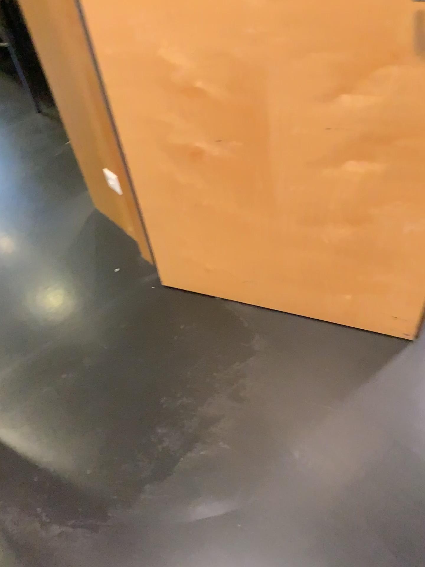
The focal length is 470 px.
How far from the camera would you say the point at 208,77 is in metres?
1.16

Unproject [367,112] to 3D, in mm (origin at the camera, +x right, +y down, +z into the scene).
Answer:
(357, -377, 1075)

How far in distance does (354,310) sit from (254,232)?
429 millimetres

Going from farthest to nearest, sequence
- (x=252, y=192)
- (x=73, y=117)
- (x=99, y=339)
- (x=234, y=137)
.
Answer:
(x=73, y=117), (x=99, y=339), (x=252, y=192), (x=234, y=137)

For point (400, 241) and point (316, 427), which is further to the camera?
point (316, 427)

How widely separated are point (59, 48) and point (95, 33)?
1.49 feet

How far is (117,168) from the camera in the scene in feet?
5.69

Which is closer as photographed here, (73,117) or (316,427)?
(316,427)

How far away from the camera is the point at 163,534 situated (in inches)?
48.4

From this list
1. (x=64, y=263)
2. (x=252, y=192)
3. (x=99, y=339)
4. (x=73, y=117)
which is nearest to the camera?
(x=252, y=192)

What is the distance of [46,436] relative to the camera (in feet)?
4.82

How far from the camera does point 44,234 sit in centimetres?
221

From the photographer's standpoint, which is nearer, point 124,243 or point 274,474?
point 274,474

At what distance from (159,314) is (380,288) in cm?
79

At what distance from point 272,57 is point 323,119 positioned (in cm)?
19

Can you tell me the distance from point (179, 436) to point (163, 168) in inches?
32.0

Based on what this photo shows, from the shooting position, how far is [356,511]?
122 centimetres

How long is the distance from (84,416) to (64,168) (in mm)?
1583

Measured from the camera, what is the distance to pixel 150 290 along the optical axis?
1.87 meters

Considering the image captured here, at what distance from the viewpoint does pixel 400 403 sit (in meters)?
1.40

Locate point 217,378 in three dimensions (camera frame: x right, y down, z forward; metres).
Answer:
(0.02, 0.33, 1.54)

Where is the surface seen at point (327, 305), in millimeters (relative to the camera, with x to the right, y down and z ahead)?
(395, 95, 1596)

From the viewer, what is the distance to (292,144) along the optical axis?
1.21m
